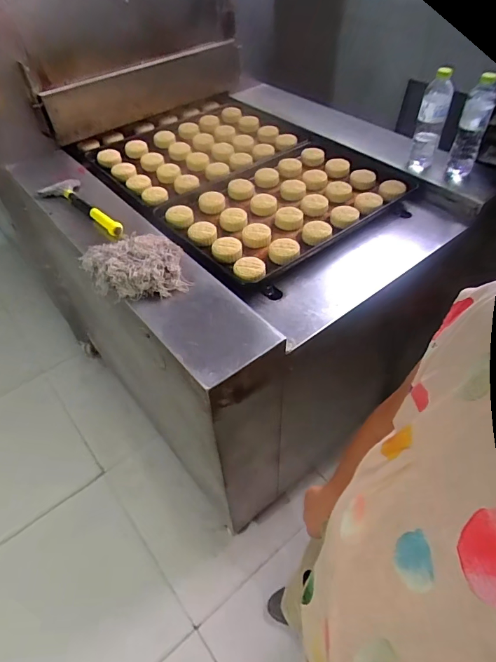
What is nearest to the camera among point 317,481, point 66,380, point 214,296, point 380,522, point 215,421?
point 380,522

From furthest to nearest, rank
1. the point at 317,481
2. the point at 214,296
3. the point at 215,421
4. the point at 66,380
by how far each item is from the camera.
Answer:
the point at 66,380, the point at 317,481, the point at 214,296, the point at 215,421

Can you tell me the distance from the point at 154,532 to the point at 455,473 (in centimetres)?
130.3

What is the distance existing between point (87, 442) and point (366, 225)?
1.272 metres

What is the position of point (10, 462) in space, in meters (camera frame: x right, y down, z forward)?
(-0.875, 0.483, 1.507)

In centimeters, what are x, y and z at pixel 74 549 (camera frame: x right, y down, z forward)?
(-56.2, 70.8, 132.7)

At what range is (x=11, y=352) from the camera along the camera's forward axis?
178.6cm

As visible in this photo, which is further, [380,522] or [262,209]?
[262,209]

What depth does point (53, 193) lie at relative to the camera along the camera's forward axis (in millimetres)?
1064

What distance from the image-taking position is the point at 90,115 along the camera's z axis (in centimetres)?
124.8

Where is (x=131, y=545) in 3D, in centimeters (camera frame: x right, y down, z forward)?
(-37.7, 69.4, 132.2)

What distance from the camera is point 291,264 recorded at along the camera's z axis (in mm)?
901

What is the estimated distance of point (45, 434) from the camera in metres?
1.584

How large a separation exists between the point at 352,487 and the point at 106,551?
1.246 m

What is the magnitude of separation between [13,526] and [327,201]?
4.736ft

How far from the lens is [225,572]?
1287mm

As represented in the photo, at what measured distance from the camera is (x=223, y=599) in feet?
4.049

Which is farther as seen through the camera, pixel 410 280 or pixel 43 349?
pixel 43 349

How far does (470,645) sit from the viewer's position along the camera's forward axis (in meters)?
0.227

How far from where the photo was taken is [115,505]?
1.413m

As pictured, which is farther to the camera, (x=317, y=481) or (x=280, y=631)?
(x=317, y=481)

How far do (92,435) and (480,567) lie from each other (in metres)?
1.573

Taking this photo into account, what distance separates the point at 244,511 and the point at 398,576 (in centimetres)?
101.9
